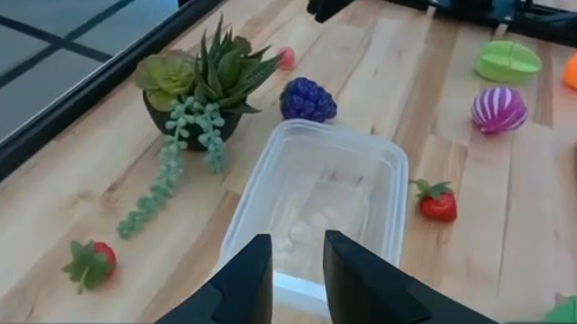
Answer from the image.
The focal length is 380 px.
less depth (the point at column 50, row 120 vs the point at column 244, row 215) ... the point at column 244, row 215
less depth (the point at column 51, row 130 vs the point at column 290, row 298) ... the point at column 290, row 298
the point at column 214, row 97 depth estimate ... 0.341 m
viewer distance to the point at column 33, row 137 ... 0.373 m
